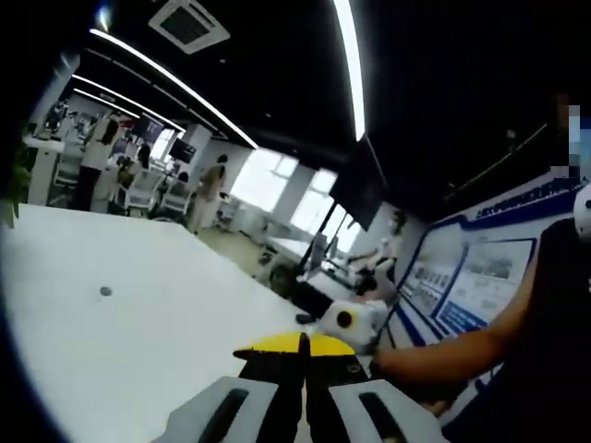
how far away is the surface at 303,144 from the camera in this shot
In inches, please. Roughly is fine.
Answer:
155 inches
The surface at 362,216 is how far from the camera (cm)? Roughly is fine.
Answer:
112 centimetres
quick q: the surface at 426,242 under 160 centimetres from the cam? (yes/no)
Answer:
no
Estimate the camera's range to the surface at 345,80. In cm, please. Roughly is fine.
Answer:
188 centimetres
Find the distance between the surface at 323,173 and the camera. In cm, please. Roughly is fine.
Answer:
462 centimetres
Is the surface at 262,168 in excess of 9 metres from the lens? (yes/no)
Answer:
no
